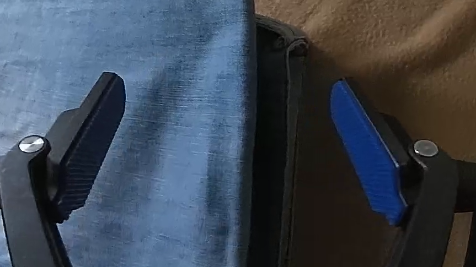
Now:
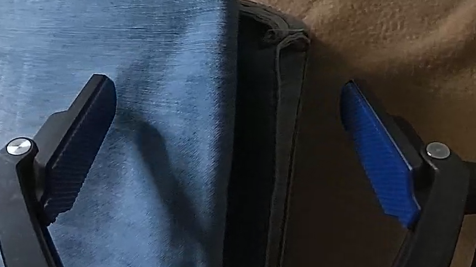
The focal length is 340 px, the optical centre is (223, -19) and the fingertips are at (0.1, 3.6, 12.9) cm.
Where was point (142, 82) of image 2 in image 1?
[175, 82]
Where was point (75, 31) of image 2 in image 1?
[108, 41]
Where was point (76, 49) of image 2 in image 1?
[110, 57]
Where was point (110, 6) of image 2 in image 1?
[142, 19]
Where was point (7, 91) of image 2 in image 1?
[40, 96]
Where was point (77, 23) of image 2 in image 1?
[110, 34]
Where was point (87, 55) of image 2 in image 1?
[121, 62]
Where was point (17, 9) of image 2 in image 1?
[46, 22]
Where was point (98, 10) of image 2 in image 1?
[130, 23]
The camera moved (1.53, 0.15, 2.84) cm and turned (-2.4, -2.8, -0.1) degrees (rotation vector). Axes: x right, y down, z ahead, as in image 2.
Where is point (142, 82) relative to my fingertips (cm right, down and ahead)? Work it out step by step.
In image 1: (175, 82)
Lens distortion: small
Without the rotation = (175, 82) rotated by (2.4, 2.8, 0.1) degrees = (192, 66)
Shift in x = 192 - 142 = 50 px
Pixels from centre = 192 - 223 = -31 px
Depth = (focal length * move right - pixels from centre * move ahead) / shift = (340 * 1.53 - (-31) * 2.84) / 50 = (520.2 - (-88.04)) / 50 = 608.24 / 50 = 12.2 cm
Right of the camera: about -3.1 cm
Down from the camera: about 3.8 cm
Offset = (right, down, depth) - fingertips = (-3.1, 3.8, 12.2) - (0.1, 3.6, 12.9) = (-3.2, 0.2, -0.7) cm
Between the fingers? maybe
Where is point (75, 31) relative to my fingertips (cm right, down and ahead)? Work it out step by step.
In image 1: (108, 41)
Lens distortion: too large to triangulate
Depth: about 14.3 cm
Right of the camera: about -6.7 cm
Down from the camera: about 2.3 cm
Offset = (right, down, depth) - fingertips = (-6.7, 2.3, 14.3) - (0.1, 3.6, 12.9) = (-6.8, -1.3, 1.4) cm
Between the fingers? no
